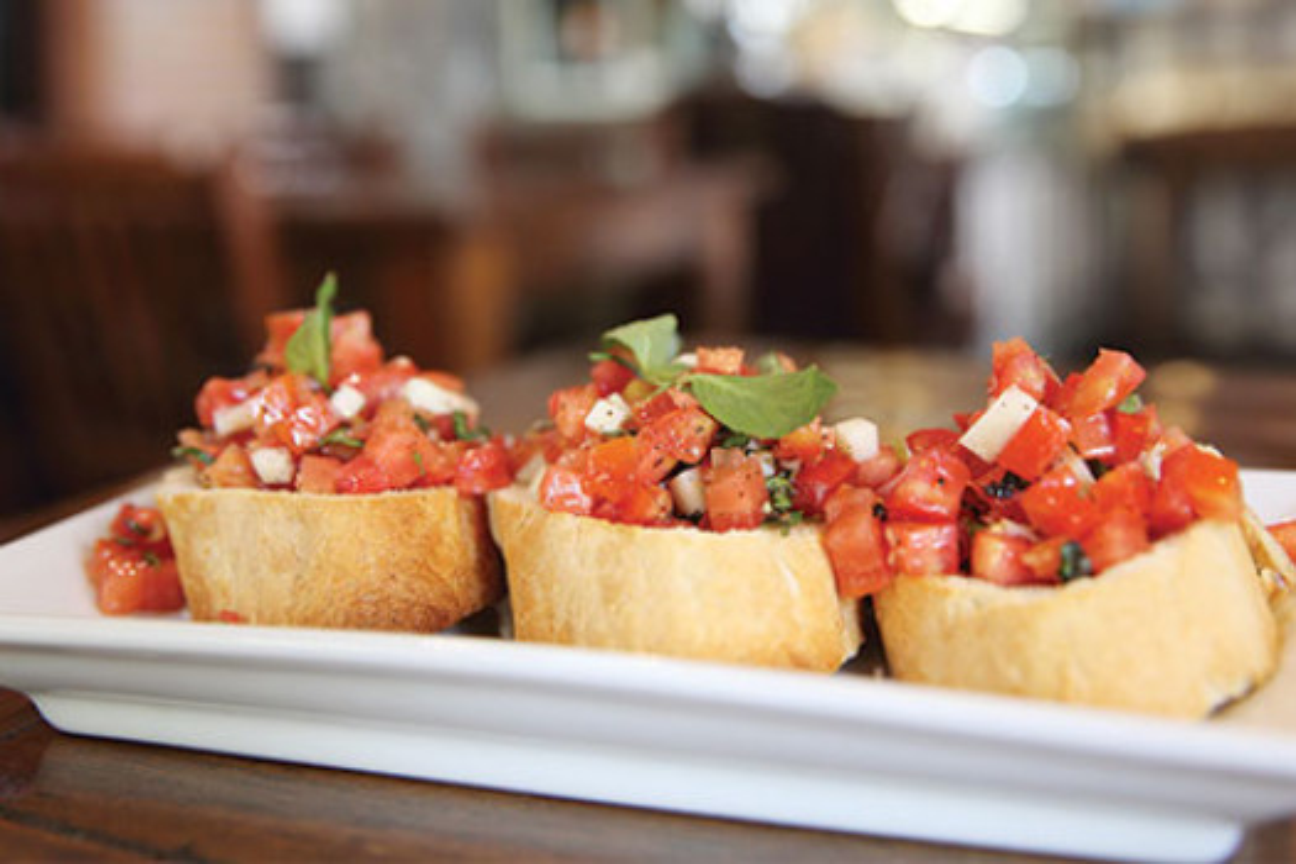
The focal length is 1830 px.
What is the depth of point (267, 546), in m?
0.38
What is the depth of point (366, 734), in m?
0.32
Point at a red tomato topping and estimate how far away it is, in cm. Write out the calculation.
Position in the image: (134, 566)
Endpoints: (129, 504), (139, 610)
Span in the image = √((139 - 129)² + (610 - 504)²) = 106 px
True span ≈ 2.3 cm
Distance = focal length · true span / span in the image = 1830 · 2.3 / 106 = 39.7 cm
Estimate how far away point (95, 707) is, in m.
0.34
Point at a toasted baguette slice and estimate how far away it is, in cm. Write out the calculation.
Position in the image: (1099, 630)
Endpoints: (882, 640), (1272, 620)
Span in the image = √((1272 - 882)² + (640 - 620)²) = 391 px
True span ≈ 6.7 cm
Distance = focal length · true span / span in the image = 1830 · 6.7 / 391 = 31.4 cm
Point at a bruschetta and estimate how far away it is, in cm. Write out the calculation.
Position in the image: (1072, 551)
Endpoints: (894, 477), (1275, 630)
Span in the image = √((1275 - 894)² + (630 - 477)²) = 411 px
True span ≈ 7.3 cm
Distance = focal length · true span / span in the image = 1830 · 7.3 / 411 = 32.5 cm
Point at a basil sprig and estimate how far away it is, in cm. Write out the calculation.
Position in the image: (724, 391)
Endpoints: (603, 336), (818, 413)
Span in the image = √((818 - 603)² + (413 - 336)²) = 228 px
True span ≈ 4.3 cm
Distance = focal length · true span / span in the image = 1830 · 4.3 / 228 = 34.5 cm
